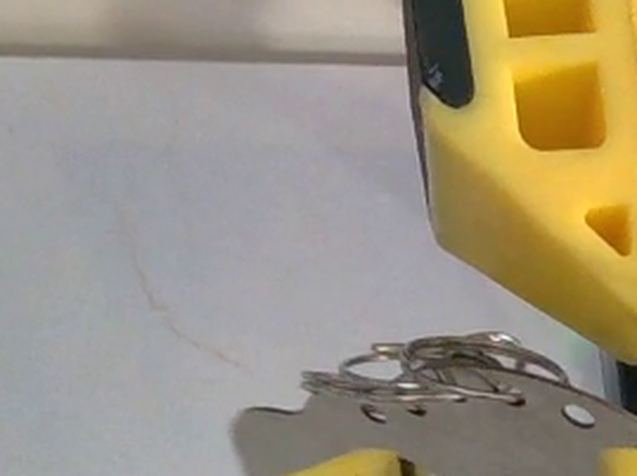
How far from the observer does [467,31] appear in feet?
0.341

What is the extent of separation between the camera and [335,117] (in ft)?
2.479

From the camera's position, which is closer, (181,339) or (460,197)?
(460,197)

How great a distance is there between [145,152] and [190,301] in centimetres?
16.1

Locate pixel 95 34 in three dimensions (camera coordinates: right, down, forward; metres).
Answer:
(-0.194, -0.181, 0.854)

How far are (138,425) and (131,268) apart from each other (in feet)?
0.408

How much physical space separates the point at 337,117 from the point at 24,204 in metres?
0.238

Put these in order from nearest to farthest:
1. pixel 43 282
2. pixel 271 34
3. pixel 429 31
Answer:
pixel 429 31 < pixel 43 282 < pixel 271 34

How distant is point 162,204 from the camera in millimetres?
702

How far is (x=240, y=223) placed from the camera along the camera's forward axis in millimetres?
681

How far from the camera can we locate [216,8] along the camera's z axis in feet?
2.677

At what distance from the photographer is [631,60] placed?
0.102 m

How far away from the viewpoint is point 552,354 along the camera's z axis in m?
0.574

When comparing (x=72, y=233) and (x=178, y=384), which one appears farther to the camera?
(x=72, y=233)

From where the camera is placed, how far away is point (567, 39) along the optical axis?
4.05 inches

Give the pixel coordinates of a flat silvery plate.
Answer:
(507, 472)

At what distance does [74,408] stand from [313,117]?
29.3 centimetres

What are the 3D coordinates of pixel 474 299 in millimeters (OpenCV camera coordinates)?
(103, 40, 610)
